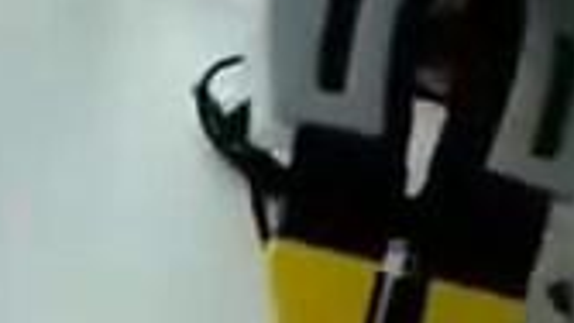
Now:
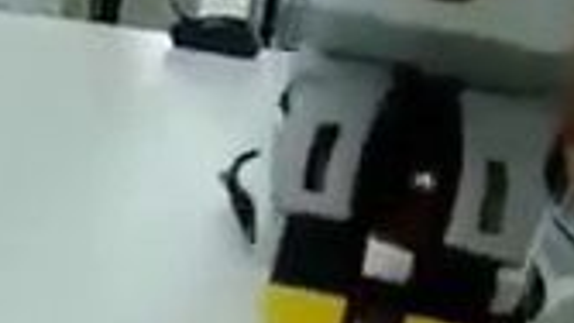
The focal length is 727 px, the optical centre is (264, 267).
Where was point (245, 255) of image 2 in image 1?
[236, 182]
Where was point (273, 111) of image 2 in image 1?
[260, 5]
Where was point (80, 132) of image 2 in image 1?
[60, 68]
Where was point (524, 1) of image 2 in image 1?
moved
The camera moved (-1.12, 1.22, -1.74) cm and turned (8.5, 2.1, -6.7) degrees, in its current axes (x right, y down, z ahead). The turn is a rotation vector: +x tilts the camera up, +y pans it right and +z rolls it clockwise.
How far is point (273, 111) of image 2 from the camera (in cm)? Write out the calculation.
Same point in image 1: (260, 5)
Lens distortion: too large to triangulate
Depth by eye: about 53.7 cm
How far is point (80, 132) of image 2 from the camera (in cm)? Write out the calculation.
Same point in image 1: (60, 68)
Lens distortion: too large to triangulate
Depth by eye: about 42.0 cm
